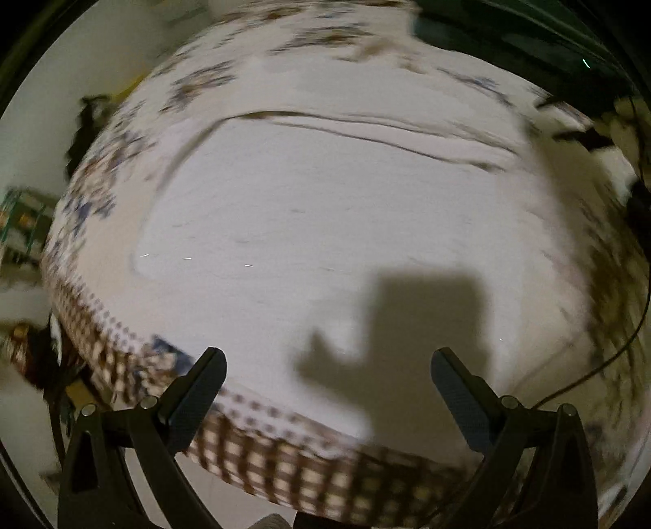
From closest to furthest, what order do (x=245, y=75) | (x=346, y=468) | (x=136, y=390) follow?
(x=346, y=468)
(x=136, y=390)
(x=245, y=75)

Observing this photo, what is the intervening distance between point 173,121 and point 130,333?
1.256 feet

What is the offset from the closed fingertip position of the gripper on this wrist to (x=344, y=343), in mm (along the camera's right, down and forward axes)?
(15, 16, 55)

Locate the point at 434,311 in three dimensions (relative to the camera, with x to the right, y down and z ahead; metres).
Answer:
(0.087, 0.026, 0.180)

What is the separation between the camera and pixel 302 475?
0.157 meters

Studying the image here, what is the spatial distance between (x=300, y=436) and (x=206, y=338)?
0.385 ft

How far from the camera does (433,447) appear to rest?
151mm

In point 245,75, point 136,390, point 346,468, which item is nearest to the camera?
point 346,468

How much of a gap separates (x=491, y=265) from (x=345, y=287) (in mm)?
128

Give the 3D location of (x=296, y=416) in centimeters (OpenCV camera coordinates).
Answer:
(-2.2, 11.0, 17.3)

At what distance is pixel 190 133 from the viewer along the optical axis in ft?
0.992

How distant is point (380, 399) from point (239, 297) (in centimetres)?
14.5

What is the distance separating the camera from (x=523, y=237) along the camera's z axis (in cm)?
17.1

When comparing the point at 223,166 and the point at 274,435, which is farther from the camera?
the point at 223,166

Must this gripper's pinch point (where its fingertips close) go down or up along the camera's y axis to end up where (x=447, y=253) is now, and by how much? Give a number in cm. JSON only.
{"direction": "up", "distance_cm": 5.5}

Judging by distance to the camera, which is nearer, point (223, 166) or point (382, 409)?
point (382, 409)

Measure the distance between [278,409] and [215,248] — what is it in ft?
0.524

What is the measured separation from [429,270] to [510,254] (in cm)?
8.1

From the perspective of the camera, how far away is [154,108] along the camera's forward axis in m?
0.389

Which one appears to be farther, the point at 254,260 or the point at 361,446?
the point at 254,260

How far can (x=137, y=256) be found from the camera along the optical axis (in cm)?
24.7

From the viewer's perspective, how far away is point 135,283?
9.28 inches

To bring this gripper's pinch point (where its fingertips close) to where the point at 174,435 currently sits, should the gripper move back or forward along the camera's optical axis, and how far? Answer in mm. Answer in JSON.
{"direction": "back", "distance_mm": 76}

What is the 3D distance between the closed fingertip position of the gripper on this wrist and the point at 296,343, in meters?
0.065

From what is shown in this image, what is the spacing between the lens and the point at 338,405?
0.174 meters

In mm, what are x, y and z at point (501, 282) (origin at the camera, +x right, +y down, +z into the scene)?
(148, 4, 170)

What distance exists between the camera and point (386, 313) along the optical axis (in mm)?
187
